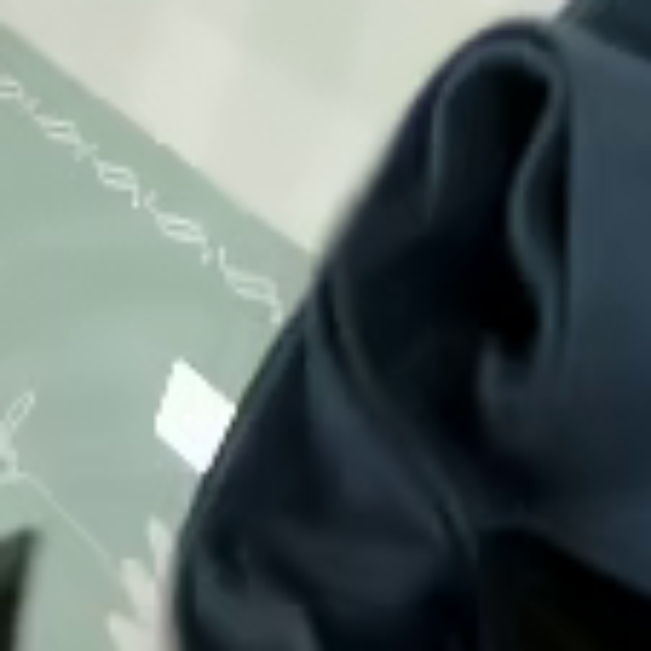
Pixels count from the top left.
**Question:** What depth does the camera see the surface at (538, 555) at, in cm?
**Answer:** 18.6

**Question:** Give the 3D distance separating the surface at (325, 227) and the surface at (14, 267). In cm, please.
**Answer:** 16.1

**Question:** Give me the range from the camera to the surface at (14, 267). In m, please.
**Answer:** 0.464

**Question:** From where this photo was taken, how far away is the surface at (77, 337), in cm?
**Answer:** 43.7

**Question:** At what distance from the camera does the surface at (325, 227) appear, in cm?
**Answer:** 34.7

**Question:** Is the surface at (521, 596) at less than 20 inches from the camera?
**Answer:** yes

